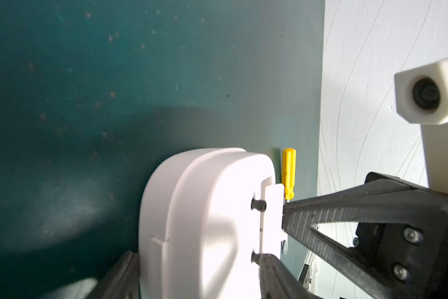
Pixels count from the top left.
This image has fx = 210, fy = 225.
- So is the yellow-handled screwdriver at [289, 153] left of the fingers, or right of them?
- To center on the yellow-handled screwdriver at [289, 153], the arm must translate right.
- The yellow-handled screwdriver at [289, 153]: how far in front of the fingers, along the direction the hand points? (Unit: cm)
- The fingertips would come level with the yellow-handled screwdriver at [289, 153] after a forward move of 17.5 centimeters.
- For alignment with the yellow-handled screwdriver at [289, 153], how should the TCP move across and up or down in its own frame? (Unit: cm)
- The in-plane displacement from the gripper axis to the yellow-handled screwdriver at [289, 153] amounts to 11.7 centimeters right and 3.8 centimeters down.
